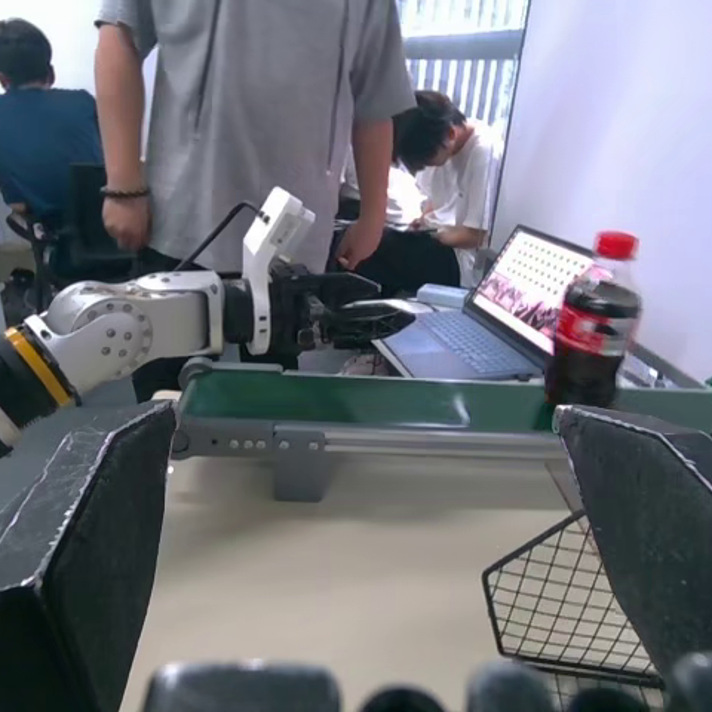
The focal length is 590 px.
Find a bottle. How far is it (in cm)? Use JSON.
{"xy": [600, 315], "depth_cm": 45.4}
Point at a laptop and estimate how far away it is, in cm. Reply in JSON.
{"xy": [497, 340], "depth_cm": 115.4}
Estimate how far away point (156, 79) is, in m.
0.94
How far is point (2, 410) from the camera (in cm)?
34.8
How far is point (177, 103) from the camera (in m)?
0.93
